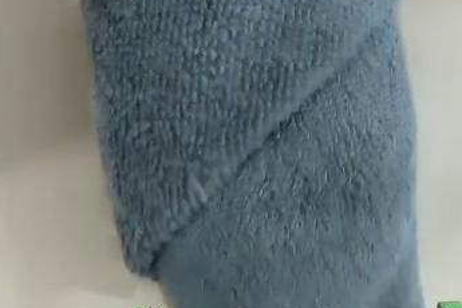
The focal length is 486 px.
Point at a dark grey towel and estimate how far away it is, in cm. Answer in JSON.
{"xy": [267, 216], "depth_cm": 12.0}
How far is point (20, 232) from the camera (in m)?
0.14
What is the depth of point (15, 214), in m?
0.14
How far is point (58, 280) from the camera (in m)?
0.15
